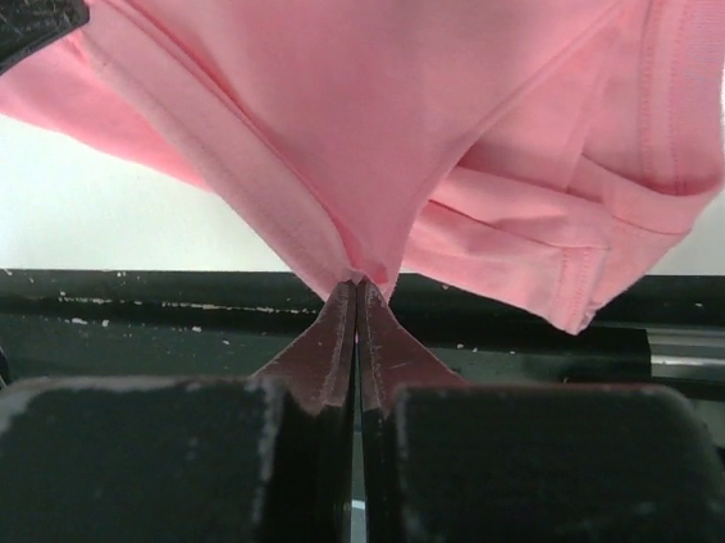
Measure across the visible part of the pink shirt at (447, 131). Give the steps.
Physical size ≈ 28.2 cm
Opposite edges: (57, 131), (721, 131)
Size in pixels = 721 - 57 = 664 px
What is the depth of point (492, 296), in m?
0.21
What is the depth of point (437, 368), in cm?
8.6
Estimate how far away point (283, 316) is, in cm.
27.5
